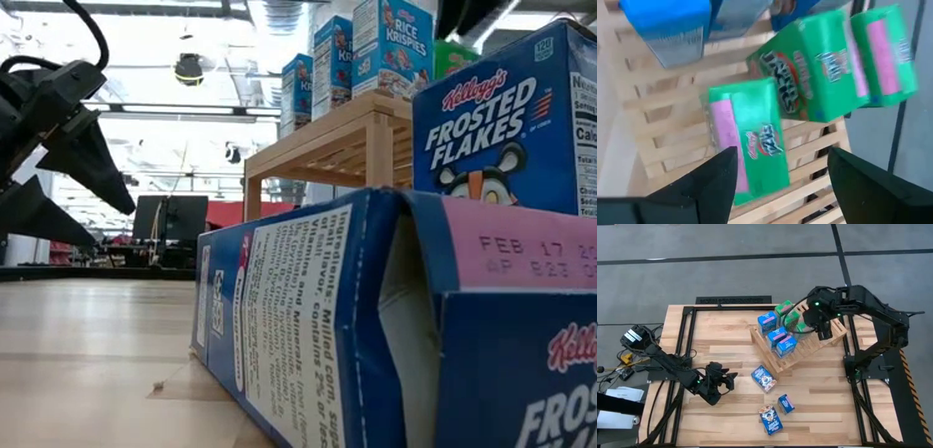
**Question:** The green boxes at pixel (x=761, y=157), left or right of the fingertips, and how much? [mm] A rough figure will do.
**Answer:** left 12

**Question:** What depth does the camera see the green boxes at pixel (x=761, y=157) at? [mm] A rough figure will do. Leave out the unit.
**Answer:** 136

